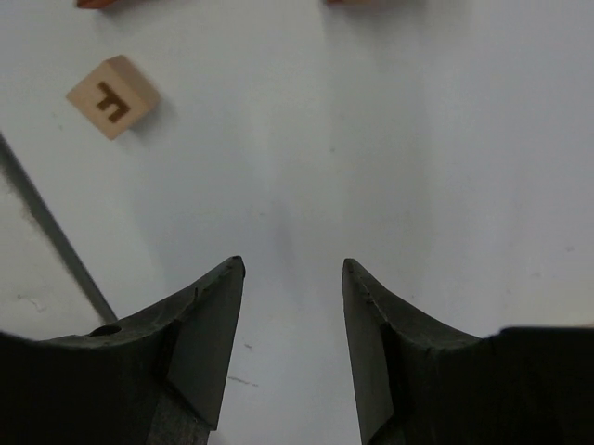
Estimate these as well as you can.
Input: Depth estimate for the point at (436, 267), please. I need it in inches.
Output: 12.6 inches
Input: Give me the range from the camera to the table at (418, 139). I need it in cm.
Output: 25.7 centimeters
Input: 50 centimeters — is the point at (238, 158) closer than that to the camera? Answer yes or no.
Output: Yes
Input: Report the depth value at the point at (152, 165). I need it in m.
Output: 0.238 meters
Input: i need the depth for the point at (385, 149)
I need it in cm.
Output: 25.7 centimeters
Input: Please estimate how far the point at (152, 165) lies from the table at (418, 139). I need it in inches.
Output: 7.2 inches
